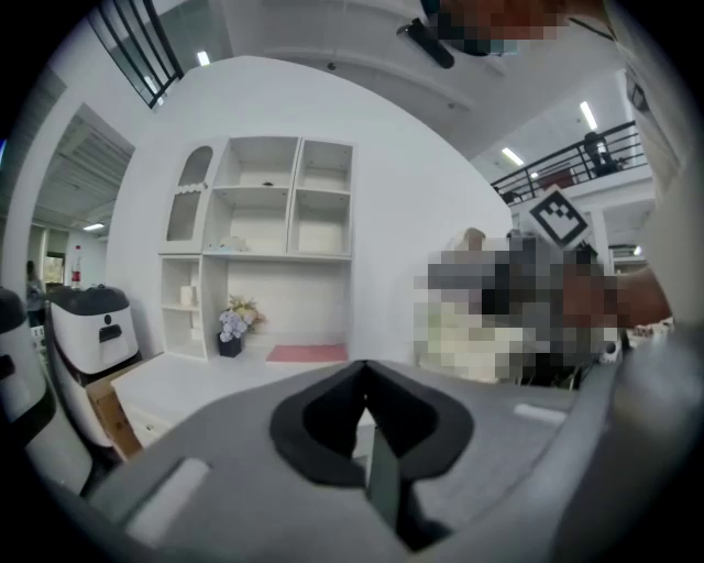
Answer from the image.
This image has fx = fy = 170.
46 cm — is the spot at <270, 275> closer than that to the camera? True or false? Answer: False.
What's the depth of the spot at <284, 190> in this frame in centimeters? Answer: About 75.3 cm.
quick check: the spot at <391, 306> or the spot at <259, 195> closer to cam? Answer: The spot at <259, 195>.
